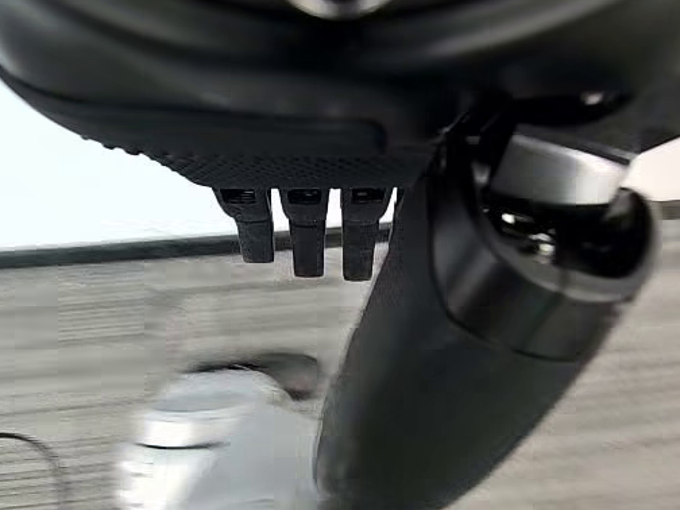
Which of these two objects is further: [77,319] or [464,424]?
[77,319]

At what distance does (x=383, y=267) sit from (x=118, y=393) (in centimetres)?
61.5

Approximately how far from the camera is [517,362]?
6.6 centimetres

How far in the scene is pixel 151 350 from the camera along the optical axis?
0.59 metres

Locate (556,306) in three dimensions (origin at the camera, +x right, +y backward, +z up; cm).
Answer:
(3.1, -5.9, -0.7)

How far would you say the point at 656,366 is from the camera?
23.31 inches

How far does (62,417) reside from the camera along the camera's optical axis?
55.5 cm

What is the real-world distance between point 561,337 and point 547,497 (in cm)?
62.4

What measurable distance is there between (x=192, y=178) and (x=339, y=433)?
0.228 feet

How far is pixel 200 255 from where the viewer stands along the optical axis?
2.047 ft

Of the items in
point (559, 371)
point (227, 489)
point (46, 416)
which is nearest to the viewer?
point (559, 371)

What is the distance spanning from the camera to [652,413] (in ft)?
1.90

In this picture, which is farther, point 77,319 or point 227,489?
point 77,319

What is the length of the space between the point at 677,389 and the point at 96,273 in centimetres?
86.8

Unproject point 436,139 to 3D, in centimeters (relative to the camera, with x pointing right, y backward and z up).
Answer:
(1.4, -6.1, 1.7)

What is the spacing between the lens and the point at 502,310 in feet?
0.20

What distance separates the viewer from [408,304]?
0.07 m

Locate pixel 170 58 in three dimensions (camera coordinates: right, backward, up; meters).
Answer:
(-0.020, -0.047, 0.023)

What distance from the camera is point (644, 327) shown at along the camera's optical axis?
1.975ft

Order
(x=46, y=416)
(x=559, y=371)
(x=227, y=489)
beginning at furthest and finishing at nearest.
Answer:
1. (x=46, y=416)
2. (x=227, y=489)
3. (x=559, y=371)

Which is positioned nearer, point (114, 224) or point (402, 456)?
point (402, 456)

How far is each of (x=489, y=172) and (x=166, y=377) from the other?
1.996 feet
